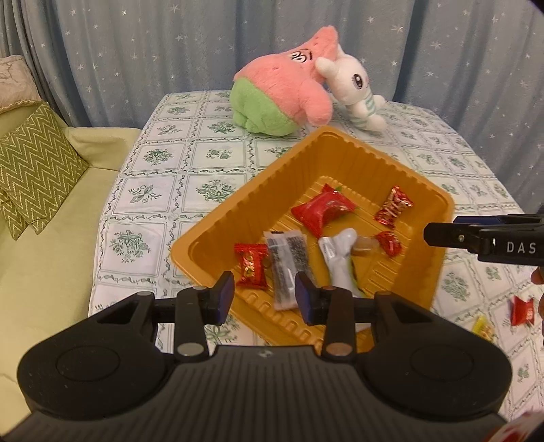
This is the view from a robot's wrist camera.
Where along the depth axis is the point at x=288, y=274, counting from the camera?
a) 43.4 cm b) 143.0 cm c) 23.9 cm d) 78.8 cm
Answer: c
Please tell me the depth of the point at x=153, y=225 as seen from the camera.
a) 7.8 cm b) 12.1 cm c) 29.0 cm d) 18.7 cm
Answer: c
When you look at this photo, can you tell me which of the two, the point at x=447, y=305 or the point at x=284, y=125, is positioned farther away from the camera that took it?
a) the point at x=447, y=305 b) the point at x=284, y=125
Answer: b
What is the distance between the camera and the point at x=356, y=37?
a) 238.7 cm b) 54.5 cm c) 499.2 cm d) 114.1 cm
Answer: b
